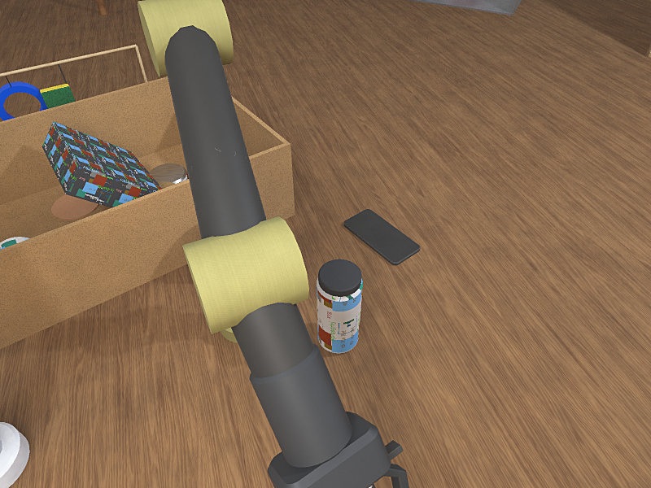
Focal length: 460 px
Looking at this photo, what's the depth of the box at (96, 167)?
[a] 77.6 cm [b] 45.9 cm

a

what is distance of the phone at (382, 237) to the camera
[a] 52.5 cm [b] 90.4 cm

b

What's the camera's distance to the spot at pixel (503, 168)?
[a] 108.1 cm [b] 54.7 cm

a

Find the distance between the phone at (382, 237) and the box at (96, 167).
[a] 145.9 cm [b] 87.3 cm [c] 52.2 cm [d] 243.8 cm

c

In this picture, how far from the camera is the coaster at (72, 207)?
[a] 64.6 cm [b] 42.9 cm [c] 97.1 cm [d] 28.5 cm

c

